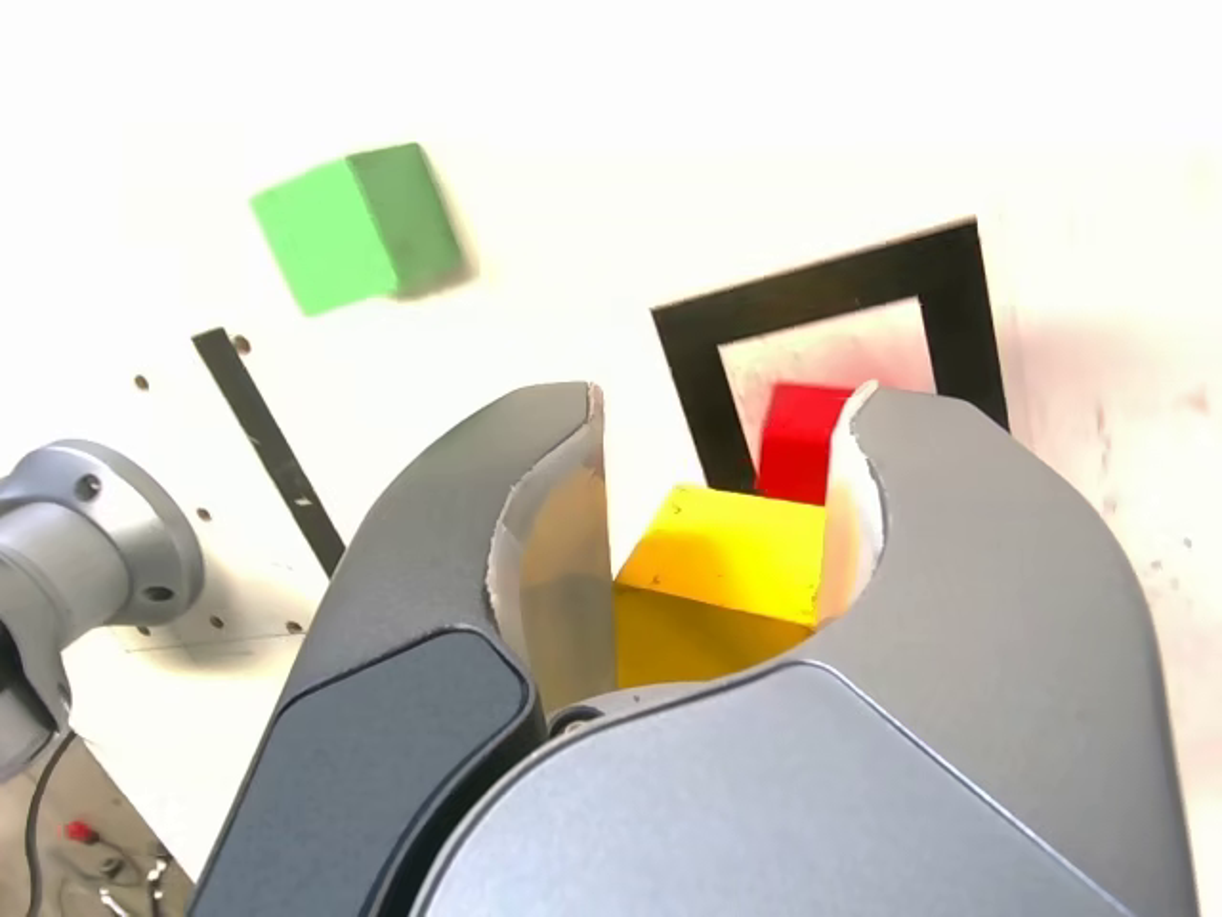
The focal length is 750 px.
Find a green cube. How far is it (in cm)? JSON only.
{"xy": [358, 228], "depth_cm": 21.6}
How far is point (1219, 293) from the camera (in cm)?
19.5
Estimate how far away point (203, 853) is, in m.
0.51
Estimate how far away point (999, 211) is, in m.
0.20
